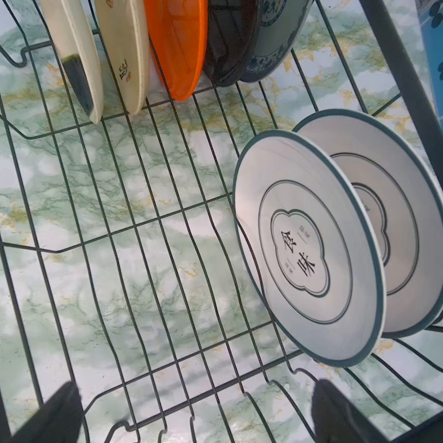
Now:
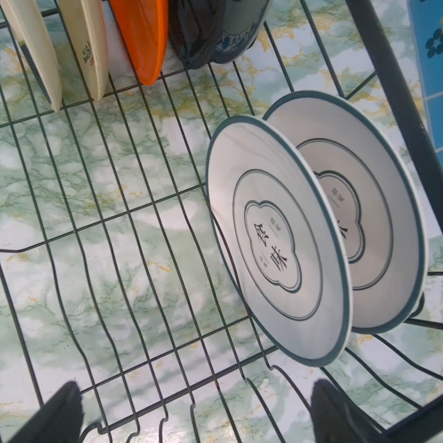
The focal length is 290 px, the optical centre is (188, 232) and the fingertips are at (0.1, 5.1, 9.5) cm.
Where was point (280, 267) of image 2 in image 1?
[307, 273]
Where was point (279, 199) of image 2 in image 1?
[309, 207]
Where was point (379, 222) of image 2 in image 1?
[405, 231]
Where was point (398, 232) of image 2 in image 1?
[425, 239]
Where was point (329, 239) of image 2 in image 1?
[363, 242]
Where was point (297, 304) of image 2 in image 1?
[323, 308]
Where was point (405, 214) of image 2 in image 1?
[432, 222]
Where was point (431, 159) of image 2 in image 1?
out of view
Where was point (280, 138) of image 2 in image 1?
[315, 149]
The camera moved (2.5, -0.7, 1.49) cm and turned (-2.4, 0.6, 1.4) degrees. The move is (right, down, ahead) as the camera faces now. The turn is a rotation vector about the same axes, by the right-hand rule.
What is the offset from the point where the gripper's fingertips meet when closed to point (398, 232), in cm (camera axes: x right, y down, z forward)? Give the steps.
Same point in image 1: (425, 239)
Lens distortion: small
Corrected for the turn = (425, 239) rotated by (2.4, -0.6, -1.4) degrees = (420, 221)
Parallax in x = 420 - 398 = 22 px
Pixels from centre = 420 - 188 = 232 px
Depth = (focal length × move right - pixels from centre × move ahead) / parallax = (290 × 2.5 - 232 × 1.49) / 22 = (725 - 345.68) / 22 = 379.32 / 22 = 17.2 cm
Right of the camera = (x - centre x) × depth / focal length = (398 - 188) × 17.2 / 290 = 12.5 cm
Down from the camera = (y - centre y) × depth / focal length = (232 - 232) × 17.2 / 290 = 0.0 cm
Offset = (right, down, depth) - fingertips = (12.5, 0.0, 17.2) - (0.1, 5.1, 9.5) = (12.4, -5.1, 7.7) cm
Is that point where the fingertips would close? no
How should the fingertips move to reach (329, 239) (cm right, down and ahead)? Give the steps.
Same point in image 1: (363, 242)
Lens distortion: small
Corrected for the turn = (363, 242) rotated by (2.4, -0.6, -1.4) degrees = (359, 226)
Parallax in x = 359 - 329 = 30 px
Pixels from centre = 359 - 188 = 171 px
Depth = (focal length × move right - pixels from centre × move ahead) / parallax = (290 × 2.5 - 171 × 1.49) / 30 = (725 - 254.79) / 30 = 470.21 / 30 = 15.7 cm
Right of the camera = (x - centre x) × depth / focal length = (329 - 188) × 15.7 / 290 = 7.6 cm
Down from the camera = (y - centre y) × depth / focal length = (239 - 232) × 15.7 / 290 = 0.4 cm
Offset = (right, down, depth) - fingertips = (7.6, 0.4, 15.7) - (0.1, 5.1, 9.5) = (7.5, -4.7, 6.2) cm
Is that point where the fingertips would close? no
